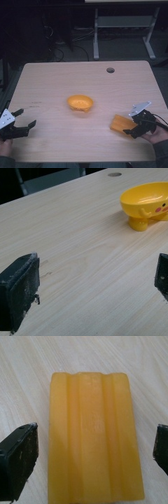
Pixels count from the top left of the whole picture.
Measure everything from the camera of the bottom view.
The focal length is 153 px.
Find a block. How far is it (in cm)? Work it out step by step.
Pixel: (95, 437)
Edge pixels: (49, 437), (136, 437)
Size in the image = 136 - 49 = 87 px
Real size ≈ 7.0 cm
Distance = focal length · real size / size in the image = 153 · 7.0 / 87 = 12.3 cm
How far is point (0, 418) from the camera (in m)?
0.151
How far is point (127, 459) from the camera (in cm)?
12.0
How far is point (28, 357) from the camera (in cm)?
17.1
